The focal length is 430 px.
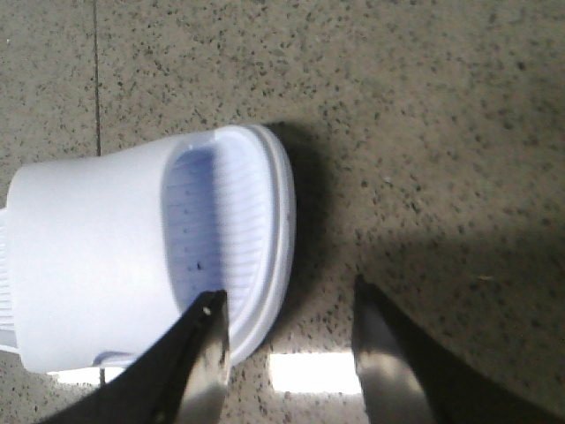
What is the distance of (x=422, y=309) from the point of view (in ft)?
0.525

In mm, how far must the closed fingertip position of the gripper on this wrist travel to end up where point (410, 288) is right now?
65

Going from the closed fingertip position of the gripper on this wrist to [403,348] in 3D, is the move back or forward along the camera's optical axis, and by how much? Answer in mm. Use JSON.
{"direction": "back", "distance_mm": 36}

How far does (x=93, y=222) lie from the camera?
0.177 m

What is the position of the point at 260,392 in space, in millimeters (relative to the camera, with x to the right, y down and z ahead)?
(-8, 81, 187)

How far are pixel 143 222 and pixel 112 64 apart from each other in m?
0.139

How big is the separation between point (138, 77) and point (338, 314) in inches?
6.92

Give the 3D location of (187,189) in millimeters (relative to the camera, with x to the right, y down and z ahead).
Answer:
(-38, -5, 180)

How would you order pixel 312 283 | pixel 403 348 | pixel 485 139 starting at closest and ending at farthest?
pixel 403 348
pixel 485 139
pixel 312 283

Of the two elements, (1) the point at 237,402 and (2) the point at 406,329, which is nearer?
(2) the point at 406,329

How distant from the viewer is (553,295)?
0.464 feet

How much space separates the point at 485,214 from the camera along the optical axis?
0.506 feet

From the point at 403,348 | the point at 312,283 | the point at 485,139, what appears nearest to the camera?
the point at 403,348

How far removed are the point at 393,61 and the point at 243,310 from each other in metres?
0.117

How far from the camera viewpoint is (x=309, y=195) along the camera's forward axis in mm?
189

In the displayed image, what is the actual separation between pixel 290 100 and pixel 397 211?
72mm

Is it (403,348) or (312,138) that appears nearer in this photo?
(403,348)

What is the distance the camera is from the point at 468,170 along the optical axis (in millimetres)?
159

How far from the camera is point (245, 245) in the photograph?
0.172m

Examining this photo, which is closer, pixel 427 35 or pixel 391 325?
pixel 391 325

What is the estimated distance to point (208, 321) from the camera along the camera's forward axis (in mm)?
95

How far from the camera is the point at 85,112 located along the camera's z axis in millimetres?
271

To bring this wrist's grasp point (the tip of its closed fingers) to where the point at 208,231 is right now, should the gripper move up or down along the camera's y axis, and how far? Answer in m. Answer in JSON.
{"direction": "up", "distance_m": 0.019}

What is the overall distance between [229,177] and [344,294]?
6.7 cm

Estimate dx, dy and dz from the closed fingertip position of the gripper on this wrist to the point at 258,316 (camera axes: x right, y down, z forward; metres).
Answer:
(-0.011, 0.012, 0.051)

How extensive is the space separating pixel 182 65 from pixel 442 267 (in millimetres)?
168

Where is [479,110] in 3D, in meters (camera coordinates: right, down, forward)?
(0.073, -0.033, 0.160)
